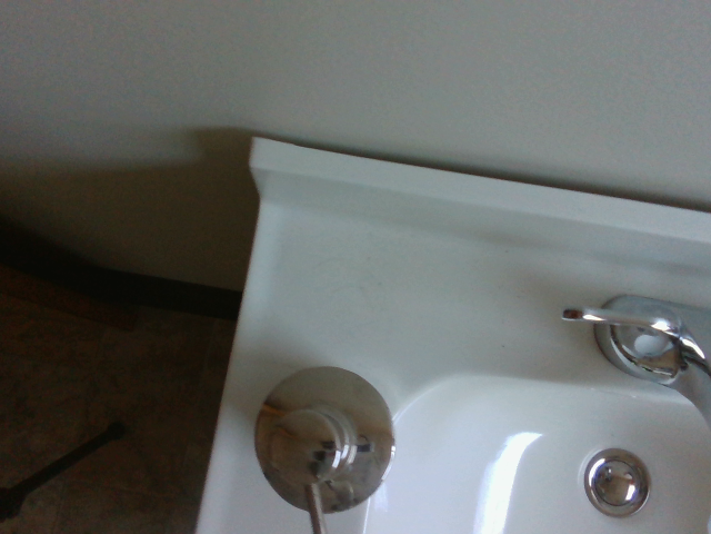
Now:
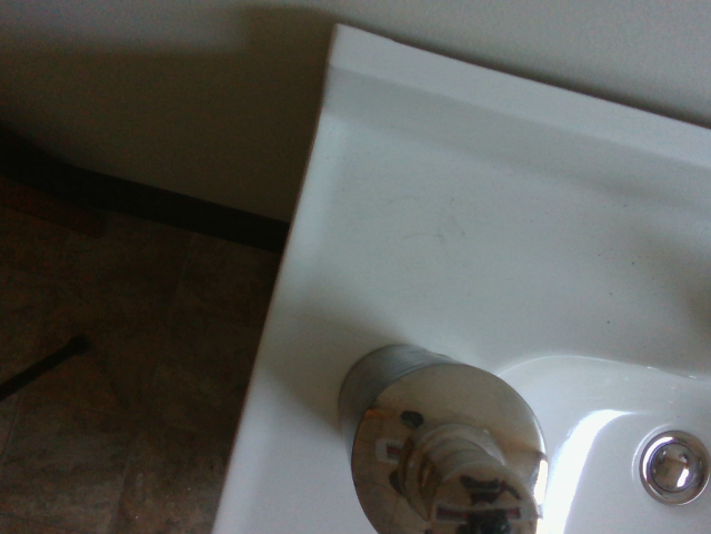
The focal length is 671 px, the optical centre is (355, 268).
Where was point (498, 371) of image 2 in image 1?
[416, 395]
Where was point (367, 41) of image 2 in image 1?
[277, 148]
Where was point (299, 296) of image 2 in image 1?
[253, 344]
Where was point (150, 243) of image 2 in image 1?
[177, 331]
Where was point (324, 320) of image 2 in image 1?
[274, 362]
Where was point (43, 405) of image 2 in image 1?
[86, 490]
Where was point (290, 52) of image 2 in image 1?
[235, 159]
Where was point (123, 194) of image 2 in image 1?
[150, 288]
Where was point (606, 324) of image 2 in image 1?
[501, 347]
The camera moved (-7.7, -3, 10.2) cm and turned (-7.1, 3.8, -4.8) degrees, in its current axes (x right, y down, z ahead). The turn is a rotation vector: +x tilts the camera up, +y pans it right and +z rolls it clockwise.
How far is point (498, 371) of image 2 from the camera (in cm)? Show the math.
In image 1: (416, 395)
Lens distortion: small
Without the rotation = (416, 395) rotated by (7.1, -3.8, 4.8) degrees = (364, 313)
Disparity in x = 364 - 498 = -134 px
Pixels from centre = 364 - 355 = 9 px
Depth = (focal length * move right - pixels from centre * move ahead) / disparity = (671 * (-7.7) - 9 * 10.2) / (-134) = (-5166.7 - 91.8) / (-134) = -5258.5 / (-134) = 39.2 cm
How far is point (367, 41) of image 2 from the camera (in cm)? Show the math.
In image 1: (277, 148)
Lens distortion: small
Without the rotation = (277, 148) rotated by (7.1, -3.8, 4.8) degrees = (243, 50)
Disparity in x = 243 - 367 = -124 px
Pixels from centre = 243 - 355 = -112 px
Depth = (focal length * move right - pixels from centre * move ahead) / disparity = (671 * (-7.7) - (-112) * 10.2) / (-124) = (-5166.7 - (-1142.4)) / (-124) = -4024.3 / (-124) = 32.5 cm
